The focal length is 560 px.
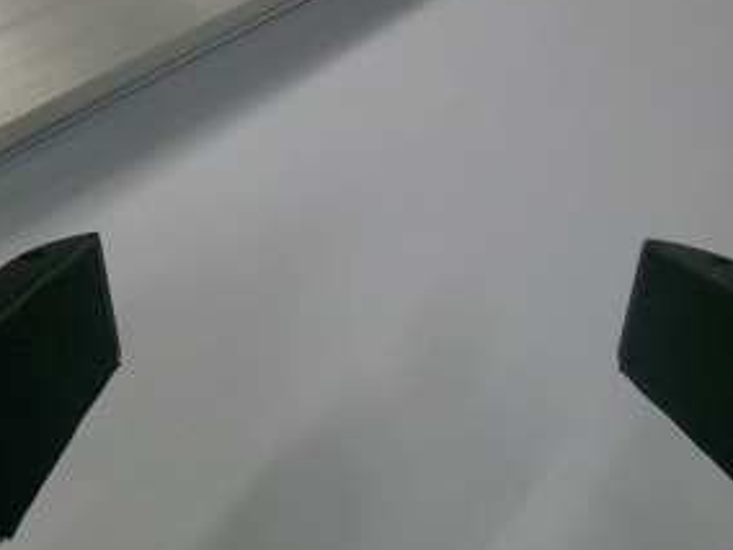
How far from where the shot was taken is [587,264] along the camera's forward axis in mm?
192

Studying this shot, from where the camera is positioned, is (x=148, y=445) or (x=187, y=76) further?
(x=187, y=76)

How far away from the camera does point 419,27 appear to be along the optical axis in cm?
27.7

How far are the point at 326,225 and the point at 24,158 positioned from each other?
0.125 m

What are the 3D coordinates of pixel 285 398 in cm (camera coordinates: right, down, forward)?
(-2.3, 3.5, 15.8)

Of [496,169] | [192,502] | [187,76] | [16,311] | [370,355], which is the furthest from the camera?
[187,76]

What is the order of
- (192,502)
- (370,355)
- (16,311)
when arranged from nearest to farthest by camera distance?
(16,311)
(192,502)
(370,355)

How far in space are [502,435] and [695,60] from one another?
0.214 meters

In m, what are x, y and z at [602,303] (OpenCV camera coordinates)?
(0.075, 0.009, 0.183)

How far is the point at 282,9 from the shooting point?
0.903 feet

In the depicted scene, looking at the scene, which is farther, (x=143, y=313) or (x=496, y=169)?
(x=496, y=169)

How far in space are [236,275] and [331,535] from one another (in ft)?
0.282

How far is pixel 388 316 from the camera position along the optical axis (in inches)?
6.93

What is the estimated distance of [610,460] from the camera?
0.499ft

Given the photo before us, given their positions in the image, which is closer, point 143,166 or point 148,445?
point 148,445

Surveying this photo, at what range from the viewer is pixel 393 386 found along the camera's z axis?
6.38 inches

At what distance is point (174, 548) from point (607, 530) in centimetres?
10.7

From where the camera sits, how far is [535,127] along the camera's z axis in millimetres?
234

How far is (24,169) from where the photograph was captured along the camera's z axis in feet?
0.684

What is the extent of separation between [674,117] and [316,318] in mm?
178

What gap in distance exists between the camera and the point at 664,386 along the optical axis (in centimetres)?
8.4

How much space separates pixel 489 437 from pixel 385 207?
3.48 inches

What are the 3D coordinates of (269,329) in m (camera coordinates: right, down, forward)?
(-0.030, 0.017, 0.172)
